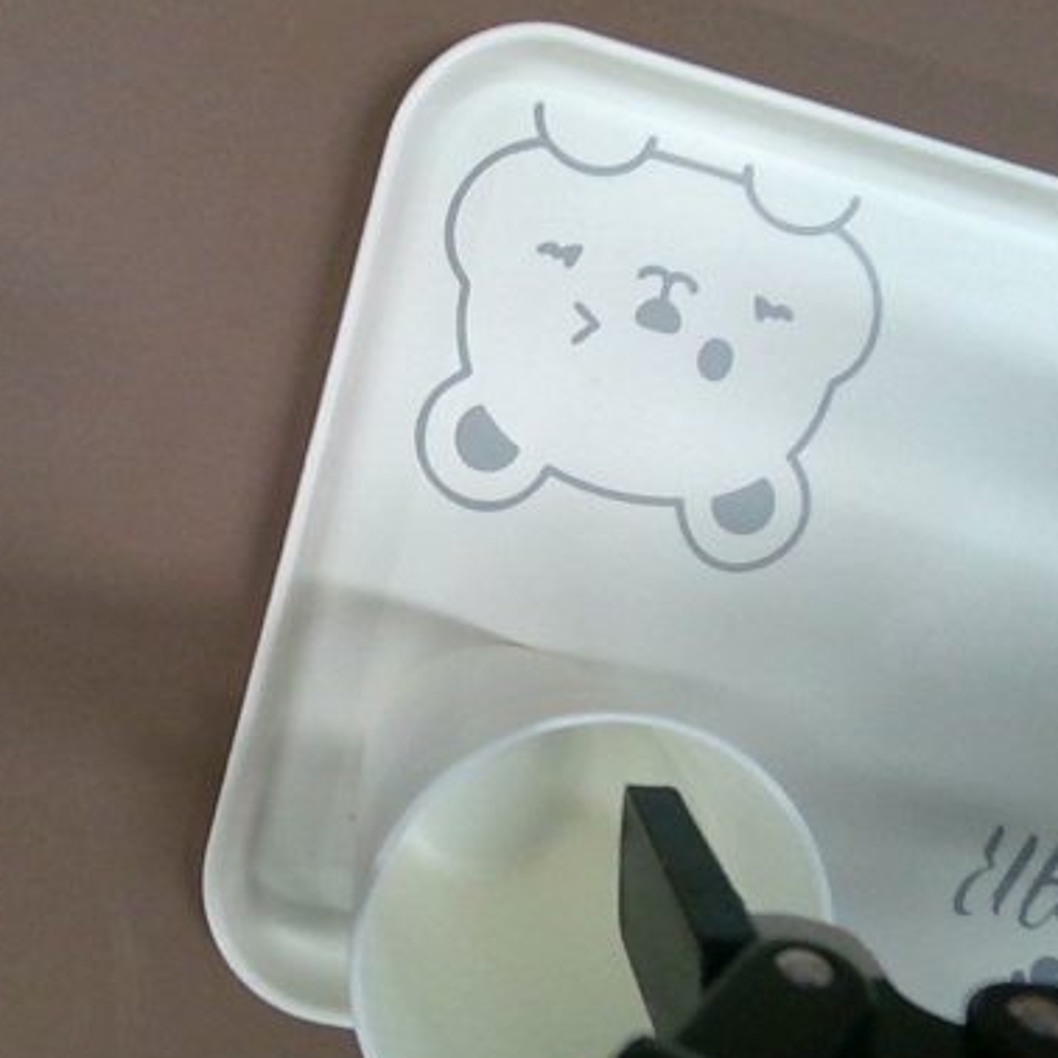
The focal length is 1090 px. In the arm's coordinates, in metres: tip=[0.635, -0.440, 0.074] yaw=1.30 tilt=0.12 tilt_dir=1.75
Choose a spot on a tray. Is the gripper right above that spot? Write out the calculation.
Tray: at (843, 424)
Spot straight below the gripper: (287, 705)
Gap right in the image ~ 0.130 m
Gap up in the image ~ 0.059 m
Image right, in the arm's axes = (cos(yaw), sin(yaw)) = (cos(1.30), sin(1.30)) = (0.267, 0.964)
Image up, in the arm's axes = (-sin(yaw), cos(yaw)) = (-0.964, 0.267)
Move = gap right * image right + gap up * image up = 0.130 * (0.267, 0.964) + 0.059 * (-0.964, 0.267) = (-0.022, 0.141) m
Goal = tip + move = (0.635, -0.440) + (-0.022, 0.141) = (0.613, -0.299) m
Length of the move = sqrt((-0.022)**2 + 0.141**2) = 0.143 m
Lined up (within 0.02 m)? 0.143 >= 0.02, so no
